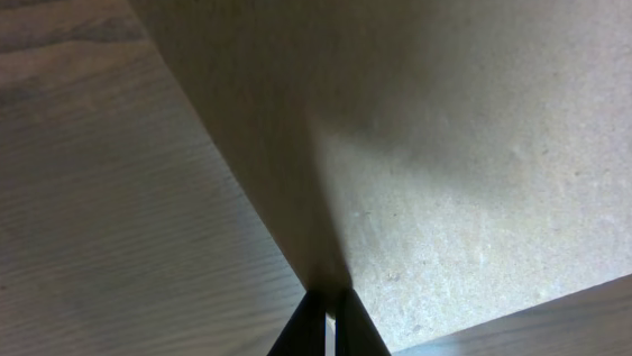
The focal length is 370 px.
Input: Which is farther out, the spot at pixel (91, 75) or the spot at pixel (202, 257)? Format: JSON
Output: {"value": "spot at pixel (202, 257)"}
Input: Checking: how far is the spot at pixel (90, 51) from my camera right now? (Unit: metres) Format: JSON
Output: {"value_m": 0.156}
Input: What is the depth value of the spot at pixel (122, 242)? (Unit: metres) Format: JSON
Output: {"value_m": 0.202}
